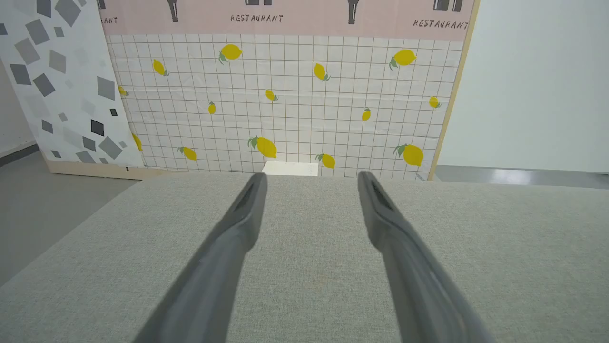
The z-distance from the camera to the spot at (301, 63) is 32.6 inches.
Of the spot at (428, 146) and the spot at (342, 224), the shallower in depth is the spot at (342, 224).
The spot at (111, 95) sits 36.8 inches from the camera.
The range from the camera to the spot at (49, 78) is 36.3 inches.
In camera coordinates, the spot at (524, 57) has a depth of 35.8 inches.
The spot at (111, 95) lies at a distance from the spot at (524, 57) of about 66.8 inches.
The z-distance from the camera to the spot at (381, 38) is 30.4 inches.
